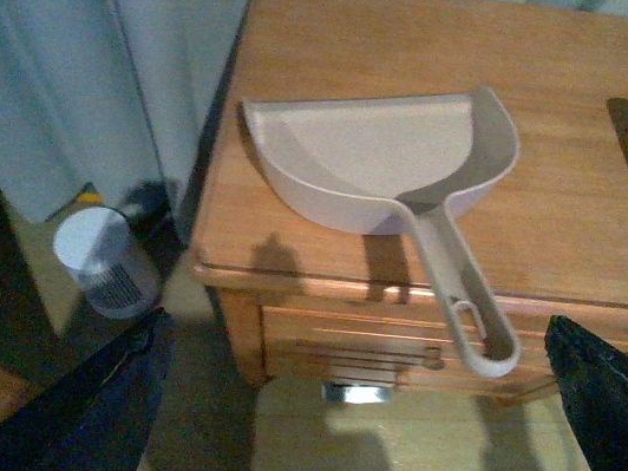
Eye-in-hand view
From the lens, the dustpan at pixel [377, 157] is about 0.424 m away.
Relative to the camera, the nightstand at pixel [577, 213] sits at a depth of 0.410 m.
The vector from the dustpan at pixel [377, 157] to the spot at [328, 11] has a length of 0.218 m.
